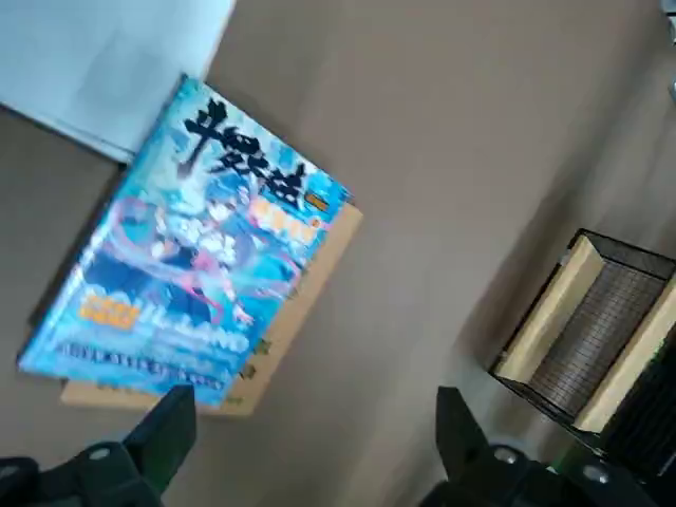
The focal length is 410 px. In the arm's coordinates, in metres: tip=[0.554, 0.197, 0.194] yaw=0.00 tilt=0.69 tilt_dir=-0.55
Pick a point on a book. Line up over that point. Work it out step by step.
Book: pixel (212, 226)
Spot straight below the gripper: (187, 241)
Gap right in the image ≈ 0.019 m
Gap up in the image ≈ 0.006 m
Image right, in the arm's axes = (cos(yaw), sin(yaw)) = (cos(0.00), sin(0.00)) = (1.000, 0.000)
Image up, in the arm's axes = (-sin(yaw), cos(yaw)) = (0.000, 1.000)
Move = gap right × image right + gap up × image up = 0.019 × (1.000, 0.000) + 0.006 × (0.000, 1.000) = (0.019, 0.006) m
Target = tip + move = (0.554, 0.197) + (0.019, 0.006) = (0.573, 0.203) m
Distance to move = √(0.019² + 0.006²) = 0.01992 m
Lined up already (within 0.02 m)? 0.01992 < 0.02, so yes
